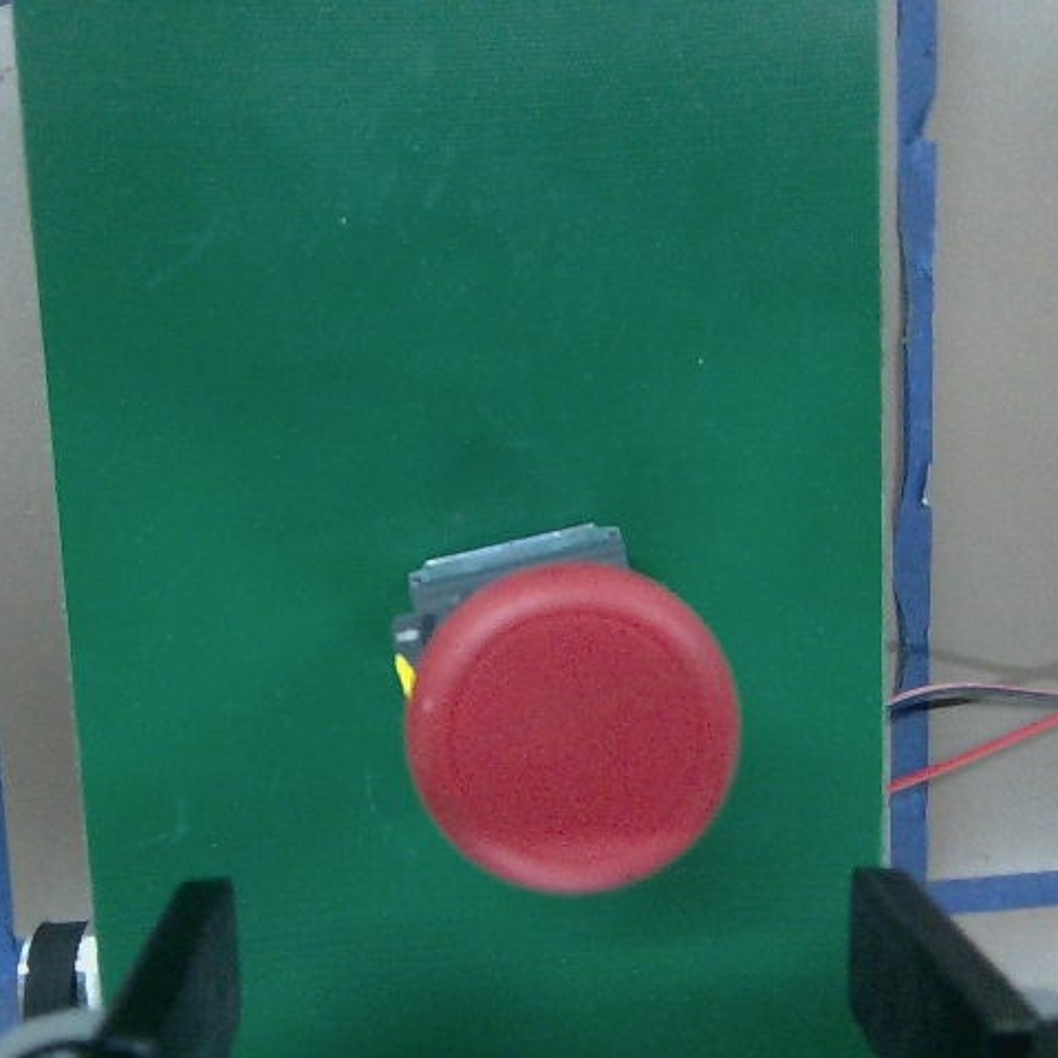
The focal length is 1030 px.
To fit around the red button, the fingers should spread 4.7 cm.
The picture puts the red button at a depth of 14.1 cm.
